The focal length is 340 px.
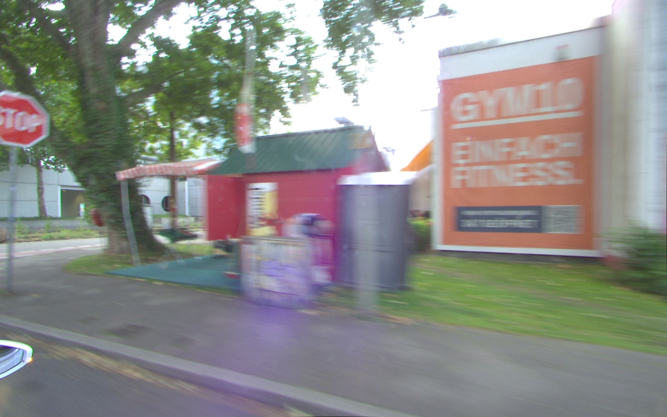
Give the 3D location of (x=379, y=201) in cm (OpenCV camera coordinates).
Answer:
(80, -22, 607)

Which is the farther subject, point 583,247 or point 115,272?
point 583,247

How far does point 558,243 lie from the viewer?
9975 mm

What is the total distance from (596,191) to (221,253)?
1072cm

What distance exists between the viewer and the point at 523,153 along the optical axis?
33.8ft

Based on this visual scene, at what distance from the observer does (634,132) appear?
7485 mm

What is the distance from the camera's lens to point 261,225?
701cm

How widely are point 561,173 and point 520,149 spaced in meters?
1.29

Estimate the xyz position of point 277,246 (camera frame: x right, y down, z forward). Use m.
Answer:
(-0.84, 0.46, 5.07)

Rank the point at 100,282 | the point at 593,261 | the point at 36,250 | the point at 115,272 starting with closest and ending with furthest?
1. the point at 100,282
2. the point at 115,272
3. the point at 593,261
4. the point at 36,250

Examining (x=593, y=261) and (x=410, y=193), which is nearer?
(x=410, y=193)

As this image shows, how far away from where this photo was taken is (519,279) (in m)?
7.81

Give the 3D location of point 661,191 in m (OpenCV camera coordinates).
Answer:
(7.23, -0.50, 7.51)

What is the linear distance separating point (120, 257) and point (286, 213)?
16.9 feet

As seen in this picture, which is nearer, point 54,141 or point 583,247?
point 54,141

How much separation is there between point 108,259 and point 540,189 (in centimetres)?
1210

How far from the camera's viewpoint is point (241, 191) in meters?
7.30

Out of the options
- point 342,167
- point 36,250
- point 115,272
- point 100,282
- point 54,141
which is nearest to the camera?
point 342,167

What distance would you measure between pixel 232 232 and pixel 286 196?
144 cm

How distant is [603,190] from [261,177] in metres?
9.36

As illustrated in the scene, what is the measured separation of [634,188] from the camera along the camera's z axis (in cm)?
747

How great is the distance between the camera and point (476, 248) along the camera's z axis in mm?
10901

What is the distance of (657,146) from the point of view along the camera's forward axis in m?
7.45
